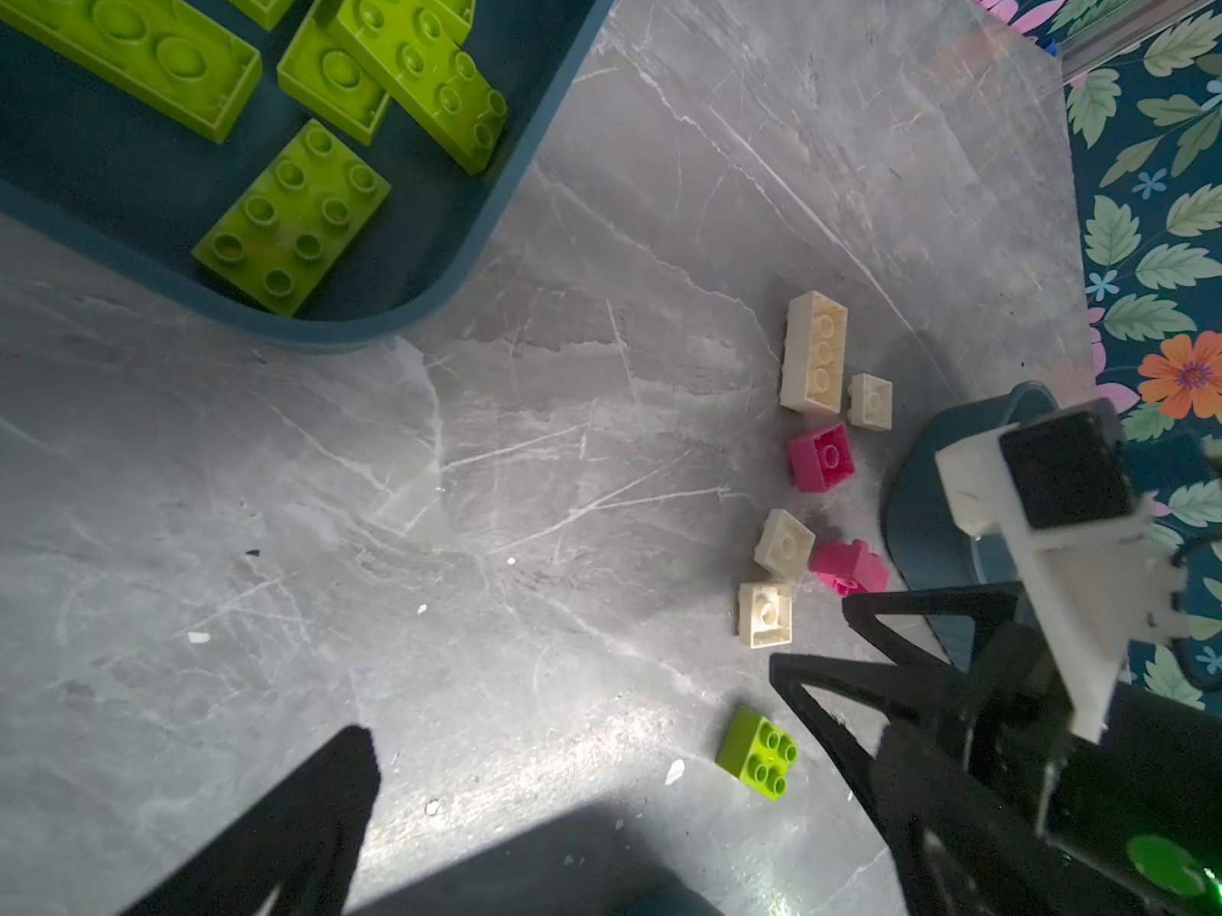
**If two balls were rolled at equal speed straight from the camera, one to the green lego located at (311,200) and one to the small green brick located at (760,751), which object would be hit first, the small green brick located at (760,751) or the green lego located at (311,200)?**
the green lego

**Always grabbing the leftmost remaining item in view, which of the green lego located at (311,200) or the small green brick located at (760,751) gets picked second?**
the small green brick

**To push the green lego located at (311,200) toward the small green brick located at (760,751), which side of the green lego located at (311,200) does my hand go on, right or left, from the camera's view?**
left

